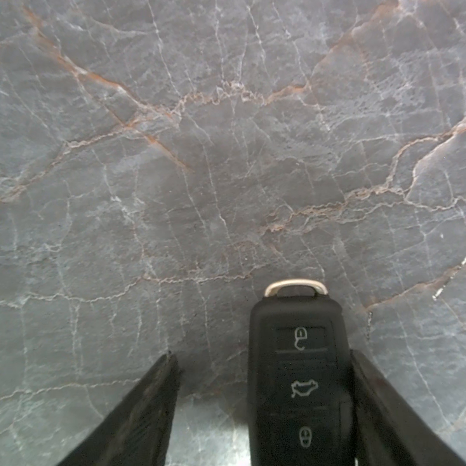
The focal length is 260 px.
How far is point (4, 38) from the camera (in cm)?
10.1
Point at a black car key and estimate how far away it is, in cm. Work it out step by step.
Pixel: (301, 413)
Endpoints: (248, 373), (351, 372)
Apparent span = √((351 − 248)² + (373 − 372)²) = 103 px
Actual span ≈ 3.1 cm
Depth = focal length × actual span ÷ apparent span = 260 × 3.1 ÷ 103 = 7.8 cm
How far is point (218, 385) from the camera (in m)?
0.092
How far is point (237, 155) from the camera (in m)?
0.098
